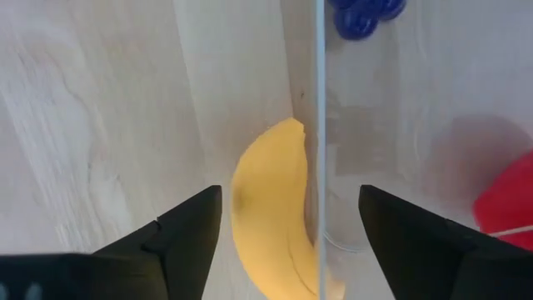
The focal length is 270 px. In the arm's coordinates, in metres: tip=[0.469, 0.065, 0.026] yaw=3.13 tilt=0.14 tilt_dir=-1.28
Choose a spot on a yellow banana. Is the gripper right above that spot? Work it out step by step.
Yellow banana: pixel (278, 257)
Spot straight below the gripper: (293, 198)
Error right in the picture ~ -0.006 m
Error up in the picture ~ -0.028 m
Picture right, in the arm's axes = (cos(yaw), sin(yaw)) = (cos(3.13), sin(3.13)) = (-1.000, 0.012)
Picture up, in the arm's axes = (-sin(yaw), cos(yaw)) = (-0.012, -1.000)
Move = error right * picture right + error up * picture up = -0.006 * (-1.000, 0.012) + (-0.028) * (-0.012, -1.000) = (0.006, 0.028) m
New position = tip + move = (0.469, 0.065) + (0.006, 0.028) = (0.475, 0.093) m
Length of the move = sqrt(0.006**2 + 0.028**2) = 0.029 m
Lined up (within 0.02 m)? 0.029 >= 0.02, so no
